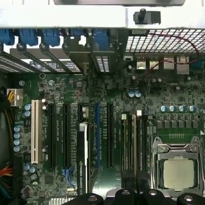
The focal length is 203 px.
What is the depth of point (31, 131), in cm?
27.0
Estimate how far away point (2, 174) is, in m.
0.24
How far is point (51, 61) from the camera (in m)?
0.22
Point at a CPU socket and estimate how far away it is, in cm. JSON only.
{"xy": [179, 172], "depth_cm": 28.4}
